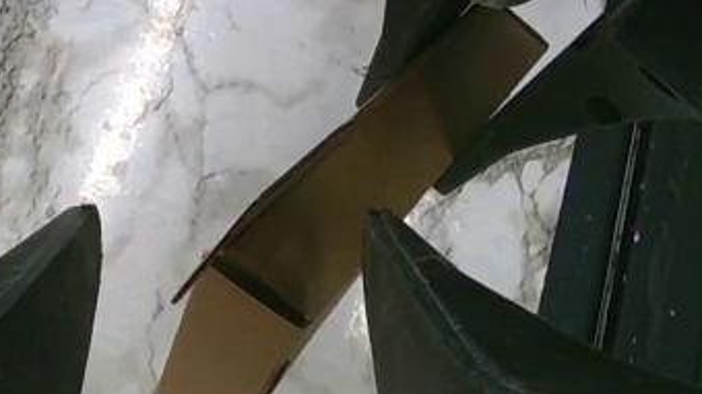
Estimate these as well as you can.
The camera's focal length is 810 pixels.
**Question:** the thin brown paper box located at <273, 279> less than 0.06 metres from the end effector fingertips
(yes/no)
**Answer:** yes

